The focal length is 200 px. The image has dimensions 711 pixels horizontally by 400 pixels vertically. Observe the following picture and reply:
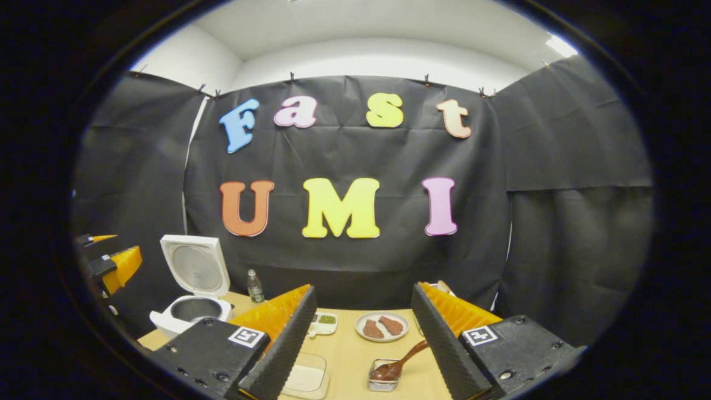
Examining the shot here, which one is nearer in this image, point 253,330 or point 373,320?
point 253,330

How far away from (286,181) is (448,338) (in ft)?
3.011

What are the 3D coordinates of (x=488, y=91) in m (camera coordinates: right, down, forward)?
(1.024, -0.995, 1.036)

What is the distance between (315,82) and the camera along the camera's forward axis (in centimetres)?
94.1

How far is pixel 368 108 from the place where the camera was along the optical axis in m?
0.979

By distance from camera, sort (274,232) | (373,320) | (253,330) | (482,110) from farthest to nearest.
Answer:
(482,110) → (274,232) → (373,320) → (253,330)

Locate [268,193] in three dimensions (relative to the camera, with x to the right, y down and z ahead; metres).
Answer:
(-0.407, -0.037, 0.858)

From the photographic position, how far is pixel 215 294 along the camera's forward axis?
46.0 centimetres

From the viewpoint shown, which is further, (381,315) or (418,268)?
(418,268)

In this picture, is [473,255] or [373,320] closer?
[373,320]

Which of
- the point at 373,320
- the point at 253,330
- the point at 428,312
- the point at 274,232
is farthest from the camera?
the point at 274,232

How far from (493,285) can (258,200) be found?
1368mm

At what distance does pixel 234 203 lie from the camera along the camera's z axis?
80.8 centimetres

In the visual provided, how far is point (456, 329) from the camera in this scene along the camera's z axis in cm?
7.0

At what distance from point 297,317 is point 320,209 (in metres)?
0.813

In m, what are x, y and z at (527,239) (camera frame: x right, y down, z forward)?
(0.889, 0.215, 0.705)

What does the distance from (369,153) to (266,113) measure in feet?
1.987

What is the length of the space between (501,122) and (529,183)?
21.50 inches

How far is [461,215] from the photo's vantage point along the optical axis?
90.5 cm

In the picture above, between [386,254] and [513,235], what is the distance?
73.8 centimetres

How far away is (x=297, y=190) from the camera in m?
0.890

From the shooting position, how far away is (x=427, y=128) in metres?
0.963

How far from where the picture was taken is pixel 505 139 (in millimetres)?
917
